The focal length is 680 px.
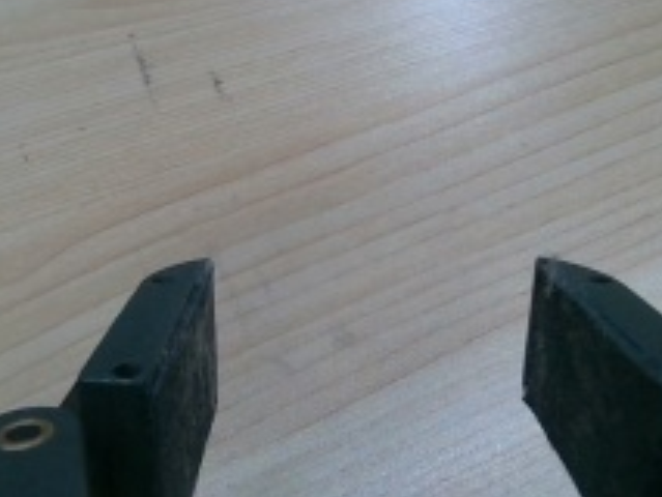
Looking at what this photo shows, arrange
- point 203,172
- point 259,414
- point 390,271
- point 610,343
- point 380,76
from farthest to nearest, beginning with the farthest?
1. point 380,76
2. point 203,172
3. point 390,271
4. point 259,414
5. point 610,343

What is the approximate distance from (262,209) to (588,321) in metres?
0.115

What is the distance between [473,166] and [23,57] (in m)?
0.156

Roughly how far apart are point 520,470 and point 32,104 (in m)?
0.181

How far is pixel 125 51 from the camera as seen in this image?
22.9cm

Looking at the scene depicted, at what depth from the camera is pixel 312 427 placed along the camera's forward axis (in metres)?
0.150

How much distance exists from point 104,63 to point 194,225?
0.262 ft

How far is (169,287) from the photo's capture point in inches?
3.66

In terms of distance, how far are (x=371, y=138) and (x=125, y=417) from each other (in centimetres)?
14.6

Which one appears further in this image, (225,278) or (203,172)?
(203,172)

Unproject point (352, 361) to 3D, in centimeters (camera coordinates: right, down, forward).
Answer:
(0.5, 2.7, 15.9)

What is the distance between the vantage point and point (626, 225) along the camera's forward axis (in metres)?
0.181

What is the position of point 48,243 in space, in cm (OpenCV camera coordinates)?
(-7.8, -0.1, 18.2)

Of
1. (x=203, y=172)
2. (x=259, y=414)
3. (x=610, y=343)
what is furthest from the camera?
(x=203, y=172)

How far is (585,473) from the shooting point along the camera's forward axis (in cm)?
8.9

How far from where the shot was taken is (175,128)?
0.678ft

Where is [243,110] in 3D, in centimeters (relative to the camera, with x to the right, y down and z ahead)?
(-2.7, -4.3, 21.1)

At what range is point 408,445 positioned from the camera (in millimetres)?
147

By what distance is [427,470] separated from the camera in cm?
14.3

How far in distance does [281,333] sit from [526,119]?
0.101 metres

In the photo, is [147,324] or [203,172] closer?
[147,324]

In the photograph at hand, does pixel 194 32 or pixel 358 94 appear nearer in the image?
pixel 358 94

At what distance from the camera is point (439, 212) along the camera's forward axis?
0.185 meters
